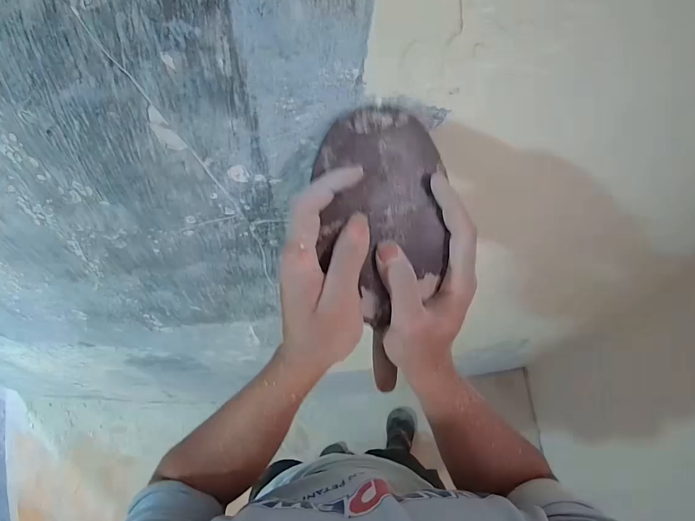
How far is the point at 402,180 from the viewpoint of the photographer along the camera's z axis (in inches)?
10.47

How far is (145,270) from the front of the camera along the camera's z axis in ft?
1.39

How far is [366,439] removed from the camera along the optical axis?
132.5 centimetres

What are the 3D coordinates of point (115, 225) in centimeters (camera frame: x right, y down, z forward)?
(-24.3, -3.9, 33.9)

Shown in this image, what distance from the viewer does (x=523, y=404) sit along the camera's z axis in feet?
4.79

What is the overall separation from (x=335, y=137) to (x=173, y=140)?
0.12 metres

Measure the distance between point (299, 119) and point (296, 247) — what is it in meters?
0.09

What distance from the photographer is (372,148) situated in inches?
10.23

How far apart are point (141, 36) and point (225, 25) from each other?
5.4cm

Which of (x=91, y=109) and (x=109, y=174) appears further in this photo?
(x=109, y=174)

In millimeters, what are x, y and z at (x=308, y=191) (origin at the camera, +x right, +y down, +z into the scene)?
(-26, -46, 249)

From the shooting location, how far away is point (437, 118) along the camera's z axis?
267mm

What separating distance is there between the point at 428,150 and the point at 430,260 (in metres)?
0.08

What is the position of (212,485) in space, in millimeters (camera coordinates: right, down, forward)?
(-138, 223, 311)

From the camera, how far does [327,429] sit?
1296 millimetres

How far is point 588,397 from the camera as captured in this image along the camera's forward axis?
116.3cm

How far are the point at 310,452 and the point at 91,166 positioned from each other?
1.32 m

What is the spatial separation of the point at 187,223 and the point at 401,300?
0.750 feet

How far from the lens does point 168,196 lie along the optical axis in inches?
12.48
